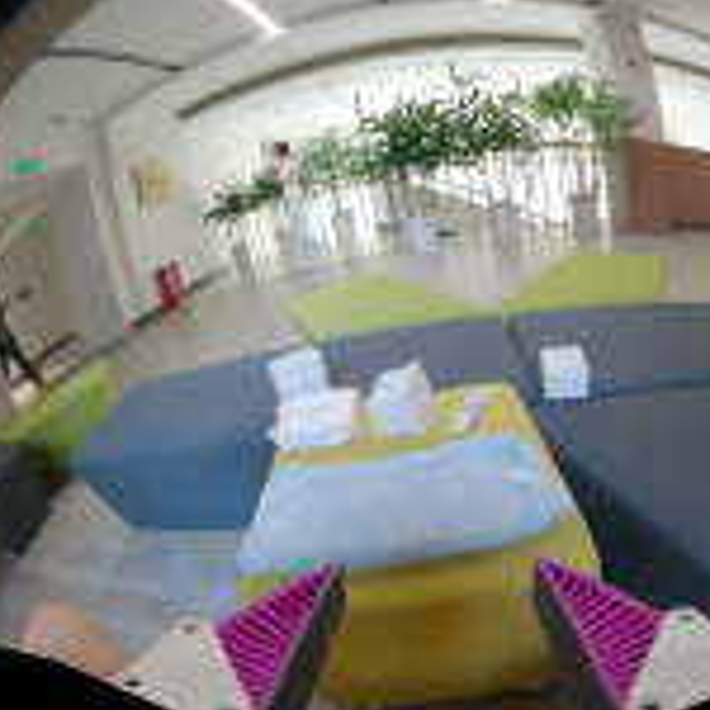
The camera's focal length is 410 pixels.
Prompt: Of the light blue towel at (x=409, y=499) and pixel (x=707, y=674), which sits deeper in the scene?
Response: My answer is the light blue towel at (x=409, y=499).

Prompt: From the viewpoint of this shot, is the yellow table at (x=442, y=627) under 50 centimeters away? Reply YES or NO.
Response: YES

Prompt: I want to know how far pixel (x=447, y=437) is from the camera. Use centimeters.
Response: Estimated at 59.5 centimeters.

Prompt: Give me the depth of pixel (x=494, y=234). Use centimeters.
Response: Depth: 413.4 centimeters.

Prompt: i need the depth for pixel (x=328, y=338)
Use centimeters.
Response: Its depth is about 128.2 centimeters.

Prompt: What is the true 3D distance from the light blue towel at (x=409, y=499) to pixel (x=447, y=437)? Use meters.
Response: Around 0.155 meters.

